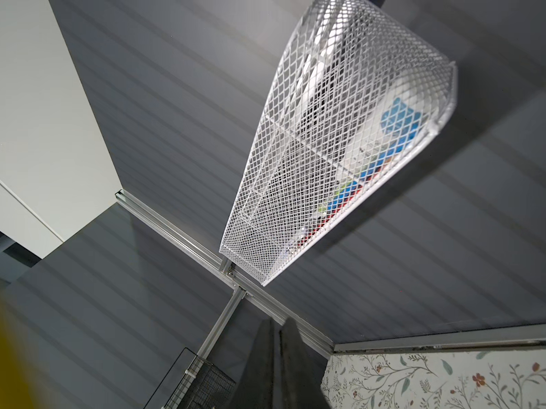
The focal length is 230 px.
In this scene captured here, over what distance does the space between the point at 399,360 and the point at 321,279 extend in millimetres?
230

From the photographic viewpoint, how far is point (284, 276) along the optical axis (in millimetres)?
680

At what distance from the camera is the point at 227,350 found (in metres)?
0.755

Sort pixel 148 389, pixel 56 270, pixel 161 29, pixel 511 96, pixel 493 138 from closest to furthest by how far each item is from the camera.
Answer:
pixel 511 96 → pixel 493 138 → pixel 161 29 → pixel 148 389 → pixel 56 270

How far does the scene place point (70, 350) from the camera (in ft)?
2.126

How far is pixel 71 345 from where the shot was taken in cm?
65.3

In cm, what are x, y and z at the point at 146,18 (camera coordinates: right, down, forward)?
(-18.1, -25.1, 32.9)

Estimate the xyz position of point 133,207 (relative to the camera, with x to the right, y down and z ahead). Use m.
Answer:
(-0.513, 0.010, 0.861)

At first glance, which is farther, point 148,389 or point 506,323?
point 148,389

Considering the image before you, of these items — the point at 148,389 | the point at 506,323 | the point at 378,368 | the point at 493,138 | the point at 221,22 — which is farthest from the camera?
the point at 148,389

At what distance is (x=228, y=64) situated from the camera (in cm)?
31.4

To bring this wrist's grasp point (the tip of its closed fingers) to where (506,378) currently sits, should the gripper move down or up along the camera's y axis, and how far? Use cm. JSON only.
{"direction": "down", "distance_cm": 18.6}

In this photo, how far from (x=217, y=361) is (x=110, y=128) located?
70.5 cm

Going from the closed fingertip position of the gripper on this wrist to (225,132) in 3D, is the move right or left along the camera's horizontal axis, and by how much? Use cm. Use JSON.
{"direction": "left", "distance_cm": 8.4}

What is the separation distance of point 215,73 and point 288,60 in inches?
8.87

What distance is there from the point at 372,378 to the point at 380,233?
0.393 metres

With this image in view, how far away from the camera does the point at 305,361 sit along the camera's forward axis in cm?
7.0

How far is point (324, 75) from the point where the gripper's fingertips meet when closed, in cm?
22.3

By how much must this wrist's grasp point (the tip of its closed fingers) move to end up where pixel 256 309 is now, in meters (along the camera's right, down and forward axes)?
(-0.059, 0.307, 0.746)

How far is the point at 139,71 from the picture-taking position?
0.408m

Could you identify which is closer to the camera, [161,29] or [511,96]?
[511,96]

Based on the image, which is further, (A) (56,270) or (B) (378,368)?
(A) (56,270)

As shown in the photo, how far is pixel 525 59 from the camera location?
181 mm

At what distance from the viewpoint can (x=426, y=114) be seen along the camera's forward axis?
0.139 meters

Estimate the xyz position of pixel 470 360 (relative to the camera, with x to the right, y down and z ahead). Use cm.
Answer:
(33.1, 24.4, 38.2)

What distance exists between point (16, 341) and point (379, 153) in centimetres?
95.6

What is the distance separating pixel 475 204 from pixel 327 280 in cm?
36.8
